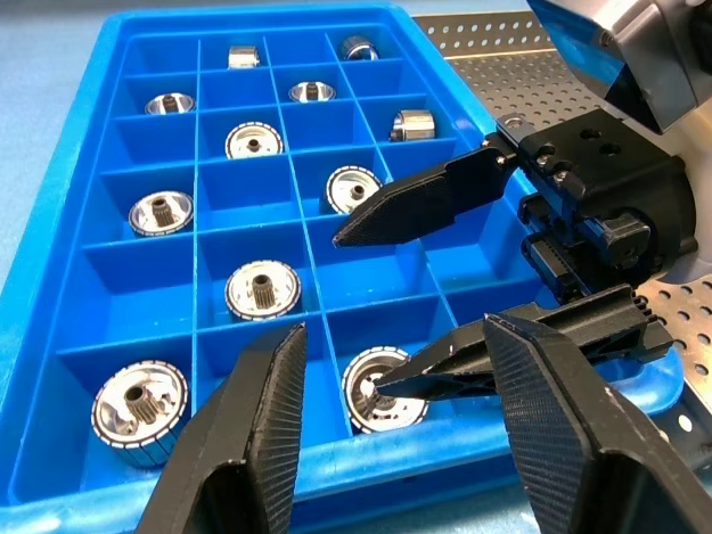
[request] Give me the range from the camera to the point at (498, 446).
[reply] Roughly 13.7 cm.
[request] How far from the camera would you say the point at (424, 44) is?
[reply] Roughly 30.4 cm.
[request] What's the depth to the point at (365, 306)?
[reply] Roughly 19.5 cm.
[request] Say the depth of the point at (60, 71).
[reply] Roughly 35.8 cm.
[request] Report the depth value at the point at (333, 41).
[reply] Roughly 35.6 cm.
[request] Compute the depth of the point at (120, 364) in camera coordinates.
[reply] Roughly 17.5 cm.
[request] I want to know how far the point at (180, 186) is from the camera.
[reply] Roughly 24.8 cm.
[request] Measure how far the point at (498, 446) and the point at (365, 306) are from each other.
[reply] Roughly 8.0 cm.
